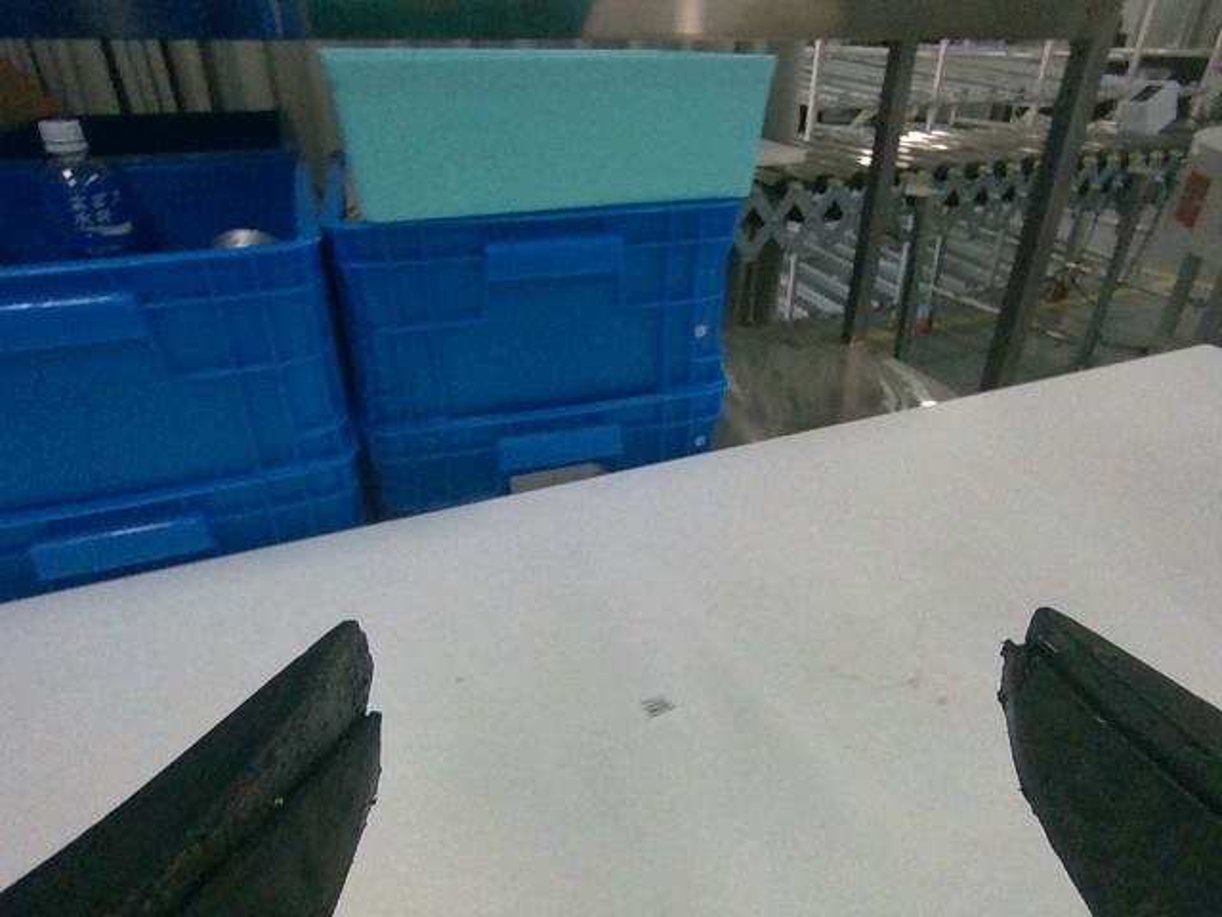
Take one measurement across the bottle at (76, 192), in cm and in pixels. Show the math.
Real size ≈ 6.3 cm
Edges: (47, 210), (111, 173)
Size in pixels = √((111 - 47)² + (210 - 173)²) = 74 px
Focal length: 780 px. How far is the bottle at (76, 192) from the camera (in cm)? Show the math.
Distance = focal length · real size / size in pixels = 780 · 6.3 / 74 = 66.4 cm
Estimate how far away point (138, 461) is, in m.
0.507
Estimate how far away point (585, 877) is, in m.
0.337
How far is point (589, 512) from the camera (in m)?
0.590
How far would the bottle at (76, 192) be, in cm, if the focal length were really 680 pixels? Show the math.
Distance = focal length · real size / size in pixels = 680 · 6.3 / 74 = 57.9 cm
